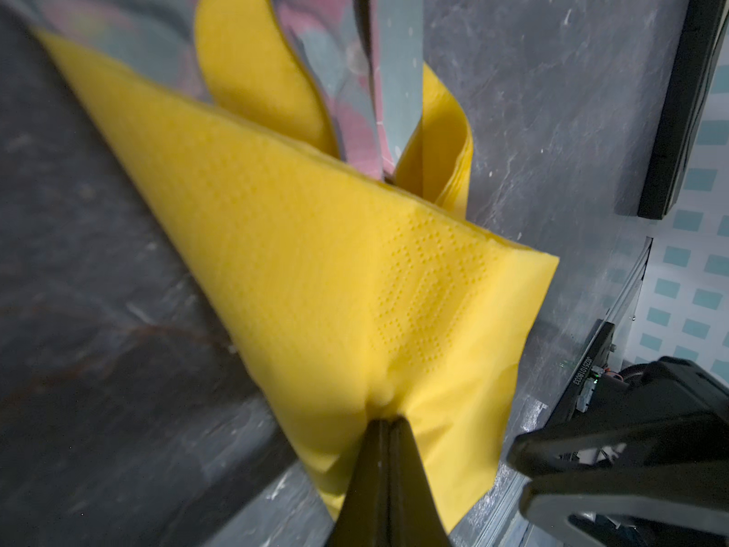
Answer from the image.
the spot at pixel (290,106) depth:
6.3 cm
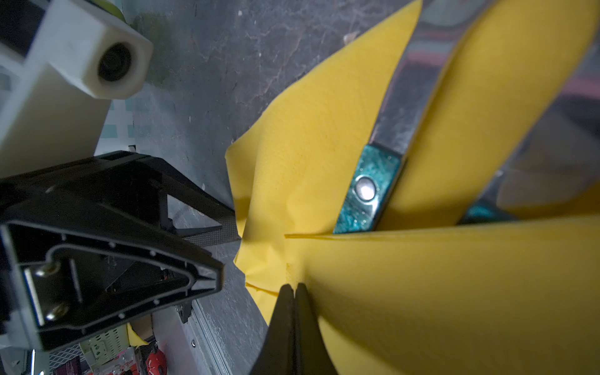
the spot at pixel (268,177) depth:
10.5 cm
